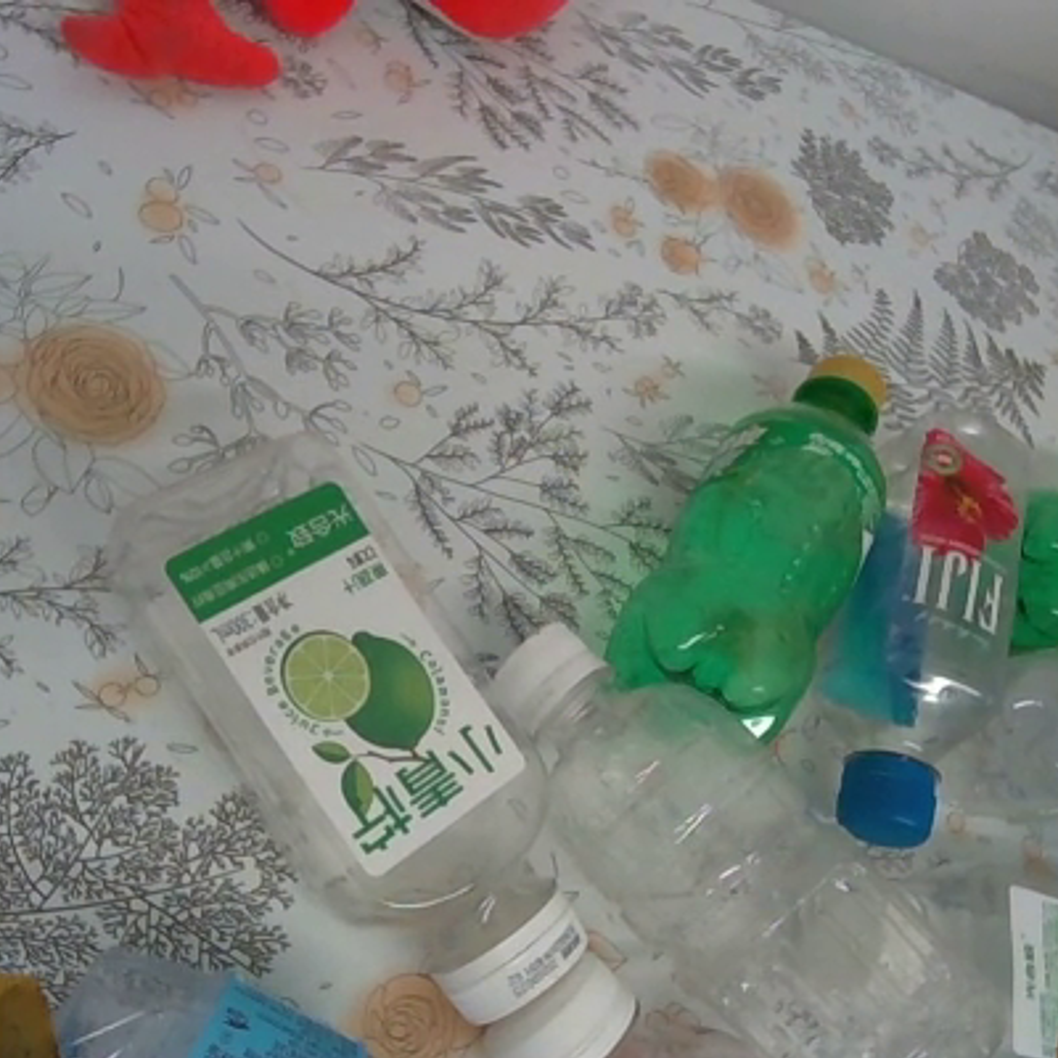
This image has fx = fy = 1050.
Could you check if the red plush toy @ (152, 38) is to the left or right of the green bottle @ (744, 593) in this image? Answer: left
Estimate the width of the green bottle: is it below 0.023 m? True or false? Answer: False
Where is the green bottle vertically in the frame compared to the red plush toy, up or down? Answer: down
